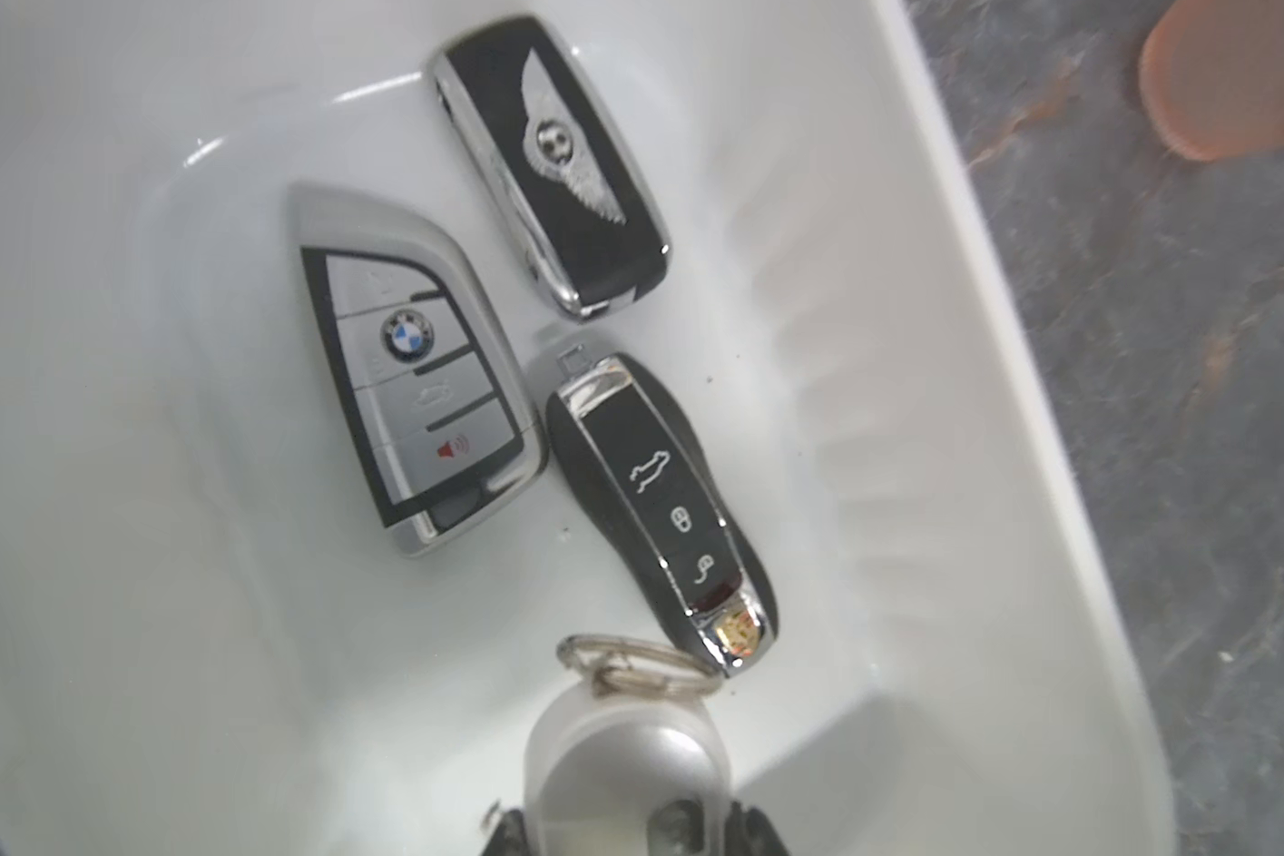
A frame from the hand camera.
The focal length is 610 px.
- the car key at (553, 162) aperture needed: 32 millimetres.
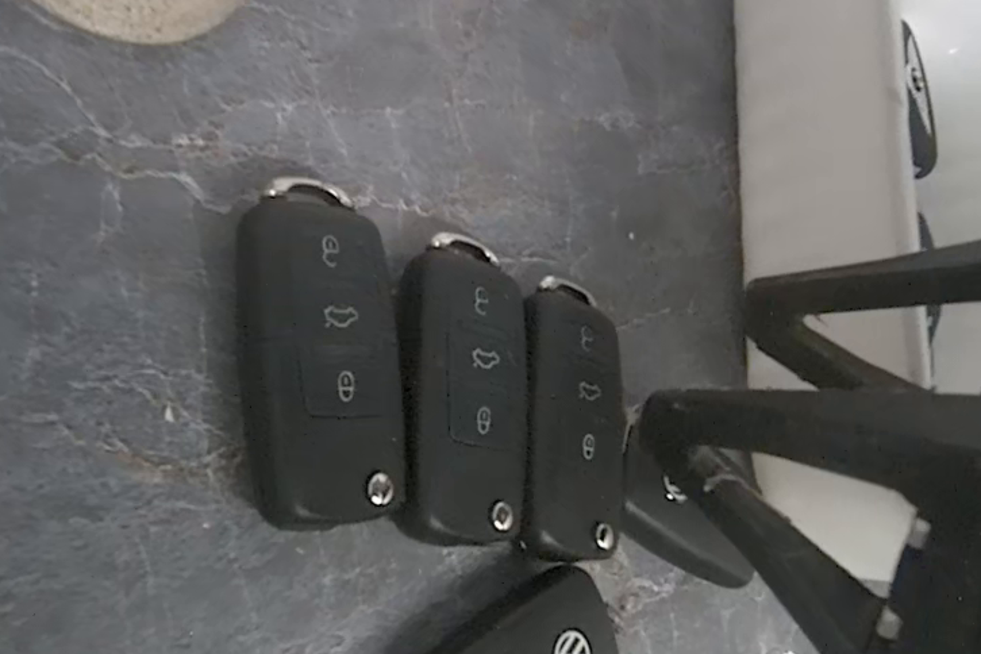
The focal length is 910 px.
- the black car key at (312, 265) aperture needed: 33 millimetres.
